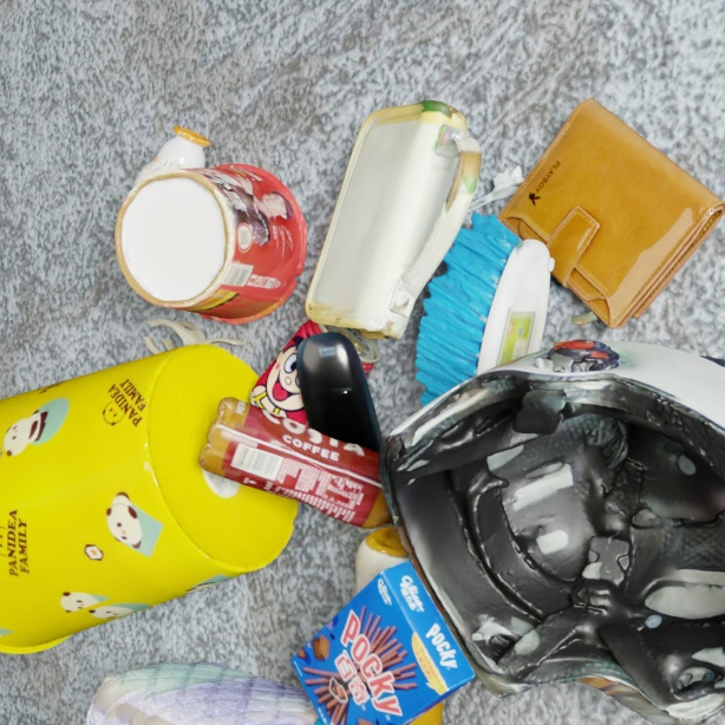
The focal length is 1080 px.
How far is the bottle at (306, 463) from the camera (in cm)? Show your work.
Edges: (201, 448), (390, 518)
Actual size: about 14.8 cm
Apparent size = sqrt((390 - 201)^2 + (518 - 448)^2) = 202 px
Depth = focal length * actual size / apparent size = 1080 * 14.8 / 202 = 79.1 cm
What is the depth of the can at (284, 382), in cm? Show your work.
Edges: (348, 330), (278, 417)
Actual size: about 8.8 cm
Apparent size = sqrt((348 - 278)^2 + (417 - 330)^2) = 112 px
Depth = focal length * actual size / apparent size = 1080 * 8.8 / 112 = 84.9 cm
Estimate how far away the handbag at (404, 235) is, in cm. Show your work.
Edges: (440, 101), (366, 336)
Actual size: about 17.0 cm
Apparent size = sqrt((440 - 366)^2 + (336 - 101)^2) = 246 px
Depth = focal length * actual size / apparent size = 1080 * 17.0 / 246 = 74.6 cm
